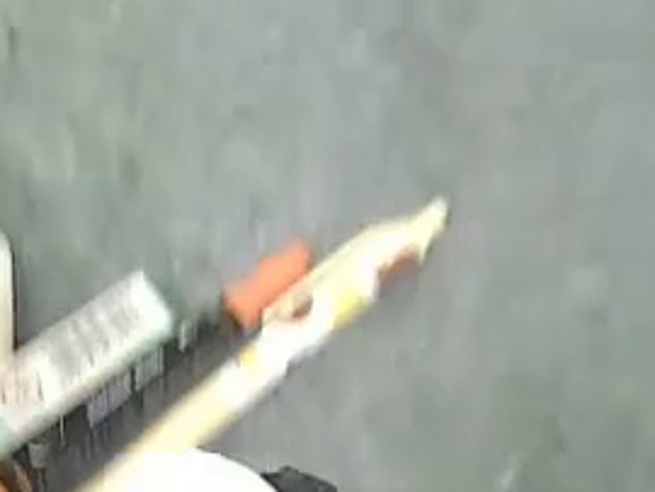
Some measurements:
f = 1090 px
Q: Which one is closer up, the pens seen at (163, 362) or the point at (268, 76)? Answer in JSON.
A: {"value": "pens seen at (163, 362)"}
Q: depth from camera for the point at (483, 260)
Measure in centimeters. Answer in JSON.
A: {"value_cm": 31}
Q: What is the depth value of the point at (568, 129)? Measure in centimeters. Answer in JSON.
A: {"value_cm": 33}
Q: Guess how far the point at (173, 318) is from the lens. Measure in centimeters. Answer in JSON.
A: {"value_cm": 29}
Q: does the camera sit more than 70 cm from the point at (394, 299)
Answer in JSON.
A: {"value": false}
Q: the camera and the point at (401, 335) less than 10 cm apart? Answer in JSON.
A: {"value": false}
